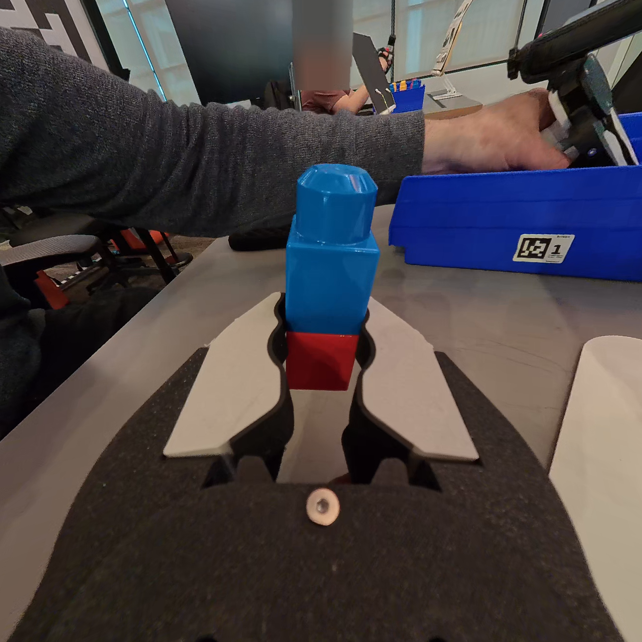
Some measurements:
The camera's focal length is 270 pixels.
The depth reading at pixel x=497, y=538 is 5 centimeters.
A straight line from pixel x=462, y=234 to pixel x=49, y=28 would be 76 centimeters long.
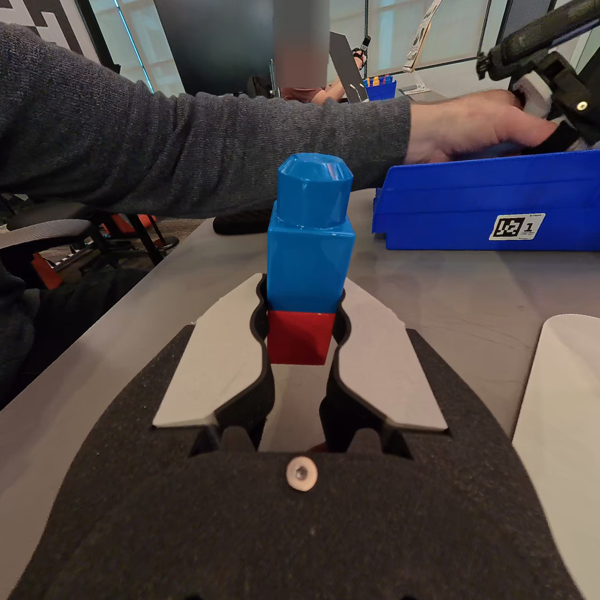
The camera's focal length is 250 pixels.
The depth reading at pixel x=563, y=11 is 23 centimeters.
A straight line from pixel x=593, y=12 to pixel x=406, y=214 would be 22 centimeters long.
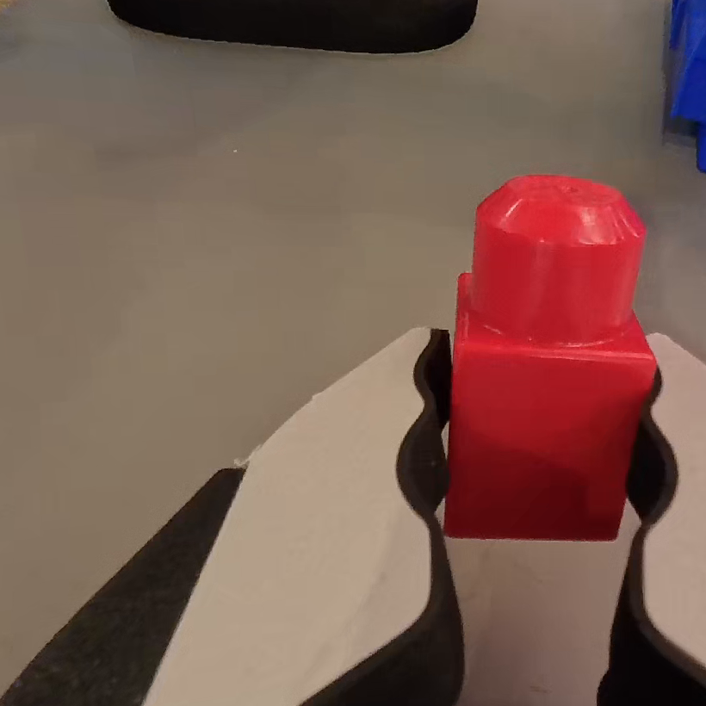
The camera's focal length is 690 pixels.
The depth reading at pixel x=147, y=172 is 31 centimeters.
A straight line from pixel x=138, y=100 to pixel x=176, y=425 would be 19 centimeters long.
